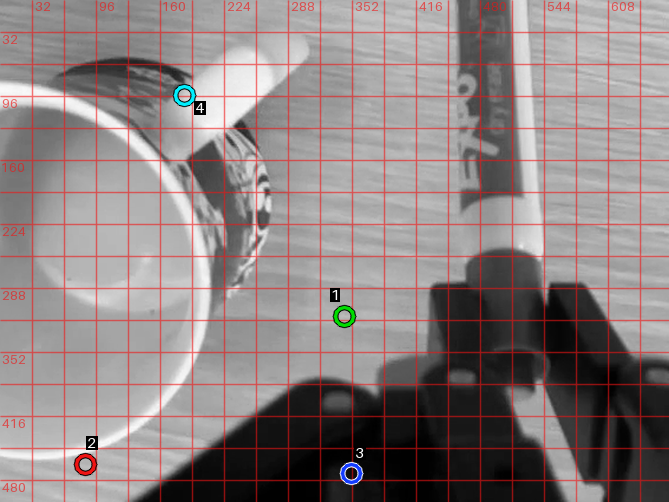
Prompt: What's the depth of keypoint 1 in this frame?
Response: 11.5 inches or so.

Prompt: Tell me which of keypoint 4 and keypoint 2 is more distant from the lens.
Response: Keypoint 2 is the more distant one.

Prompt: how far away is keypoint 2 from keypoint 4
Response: That's roughly 7.0 inches.

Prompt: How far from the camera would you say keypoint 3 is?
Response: That's 4.6 inches.

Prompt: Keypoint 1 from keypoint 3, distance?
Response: ~6.9 inches

